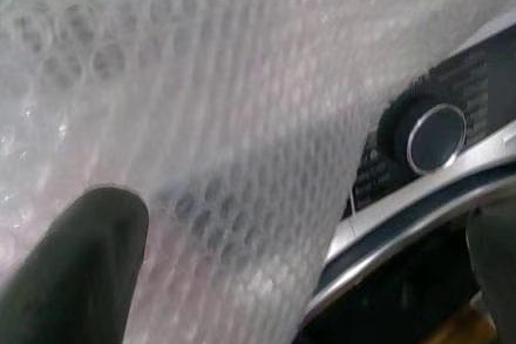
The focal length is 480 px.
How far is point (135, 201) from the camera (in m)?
0.091
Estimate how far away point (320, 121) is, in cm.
20.3
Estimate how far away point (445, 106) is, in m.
0.322
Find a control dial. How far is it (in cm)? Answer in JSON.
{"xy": [422, 133], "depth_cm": 31.8}
